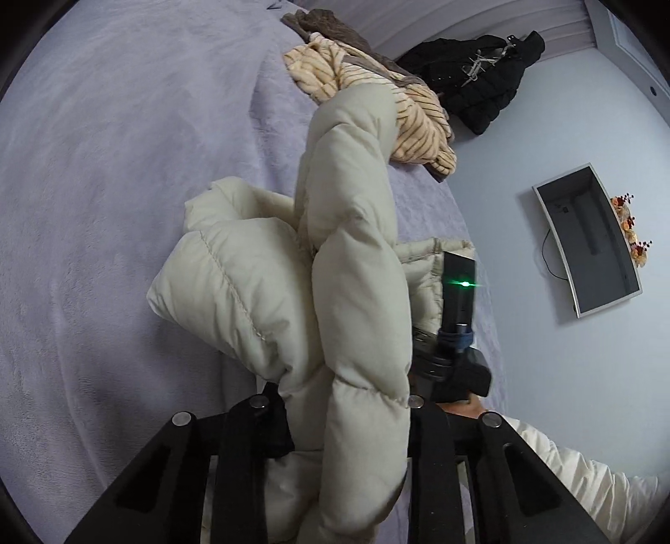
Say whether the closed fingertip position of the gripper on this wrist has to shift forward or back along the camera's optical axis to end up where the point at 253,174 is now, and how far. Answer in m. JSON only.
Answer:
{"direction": "forward", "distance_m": 0.105}

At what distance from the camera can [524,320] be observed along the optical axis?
114.1cm

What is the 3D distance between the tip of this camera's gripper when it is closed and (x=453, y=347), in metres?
0.109

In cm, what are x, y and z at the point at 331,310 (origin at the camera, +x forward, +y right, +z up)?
(7.1, -0.2, -0.7)

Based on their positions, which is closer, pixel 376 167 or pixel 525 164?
pixel 376 167

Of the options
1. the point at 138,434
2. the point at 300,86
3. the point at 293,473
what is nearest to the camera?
the point at 293,473

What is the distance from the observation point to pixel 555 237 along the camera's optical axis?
3.209 feet

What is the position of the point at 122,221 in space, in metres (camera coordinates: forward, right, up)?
(0.132, -0.152, 0.045)

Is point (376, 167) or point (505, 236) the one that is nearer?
point (376, 167)

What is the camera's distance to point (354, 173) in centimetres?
7.5

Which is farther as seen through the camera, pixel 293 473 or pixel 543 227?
pixel 543 227

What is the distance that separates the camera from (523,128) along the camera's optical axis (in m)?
1.120

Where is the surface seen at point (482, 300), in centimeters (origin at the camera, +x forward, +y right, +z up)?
(57.5, 36.1, -3.7)

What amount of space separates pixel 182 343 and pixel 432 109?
0.750m

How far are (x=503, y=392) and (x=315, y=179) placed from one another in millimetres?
725

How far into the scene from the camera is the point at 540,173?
3.528 ft

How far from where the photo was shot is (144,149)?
0.483 feet

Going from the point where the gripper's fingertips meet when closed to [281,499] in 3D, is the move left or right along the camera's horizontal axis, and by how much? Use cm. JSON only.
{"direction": "left", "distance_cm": 1.8}

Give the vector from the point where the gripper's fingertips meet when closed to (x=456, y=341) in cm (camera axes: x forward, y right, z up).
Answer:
(5.7, 9.5, -1.0)

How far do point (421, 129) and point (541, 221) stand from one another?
117.3 cm

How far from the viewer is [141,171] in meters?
0.145

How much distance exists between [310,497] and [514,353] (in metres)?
1.502

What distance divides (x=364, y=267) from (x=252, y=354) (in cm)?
4.7

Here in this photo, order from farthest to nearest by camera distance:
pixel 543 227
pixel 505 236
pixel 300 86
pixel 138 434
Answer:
pixel 505 236, pixel 543 227, pixel 300 86, pixel 138 434

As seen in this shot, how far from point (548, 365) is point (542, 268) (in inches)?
20.80

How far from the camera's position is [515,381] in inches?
44.04

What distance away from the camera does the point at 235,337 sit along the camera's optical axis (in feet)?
0.268
